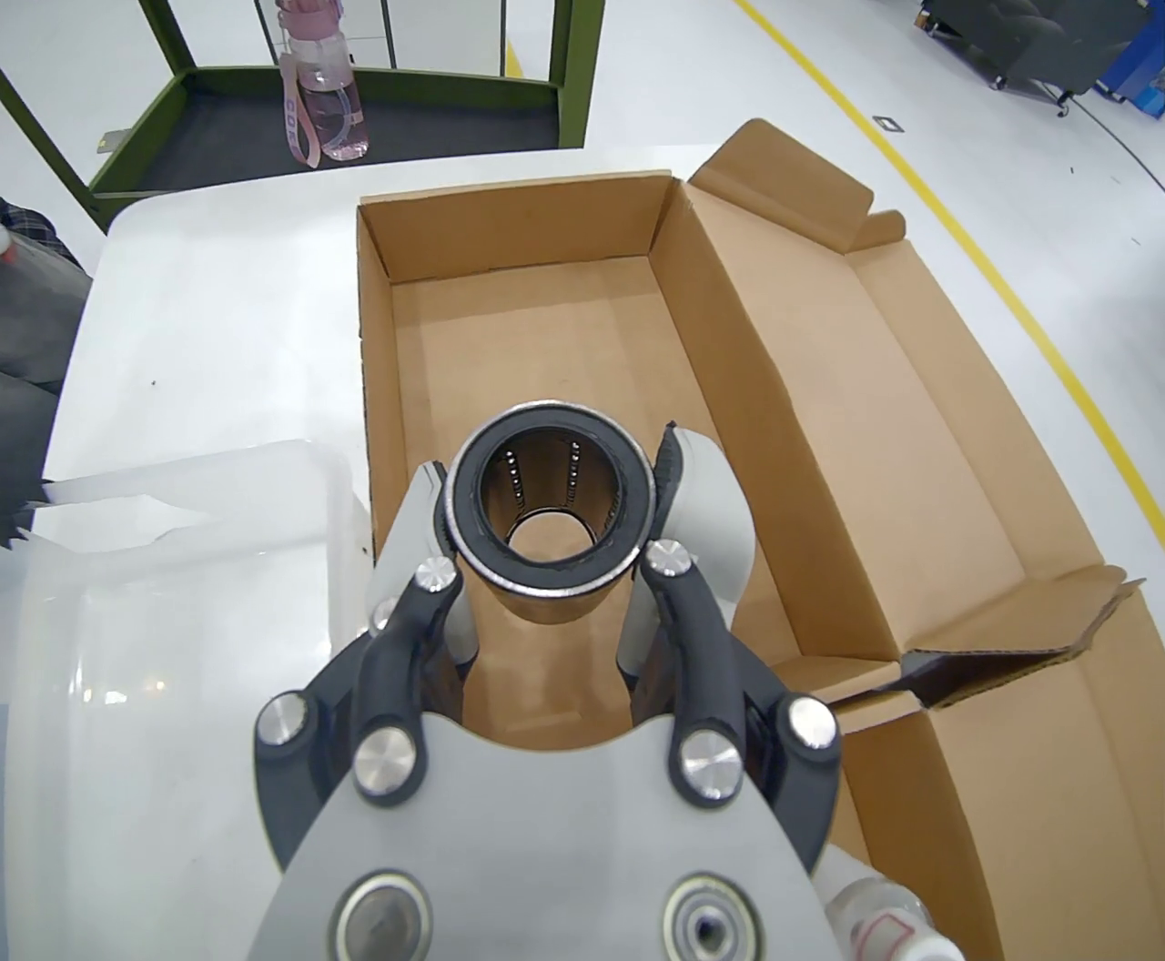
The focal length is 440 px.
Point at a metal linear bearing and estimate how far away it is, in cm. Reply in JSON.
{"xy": [552, 581], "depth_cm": 9.9}
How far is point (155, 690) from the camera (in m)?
0.213
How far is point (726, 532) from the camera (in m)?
0.097
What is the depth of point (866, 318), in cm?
33.8
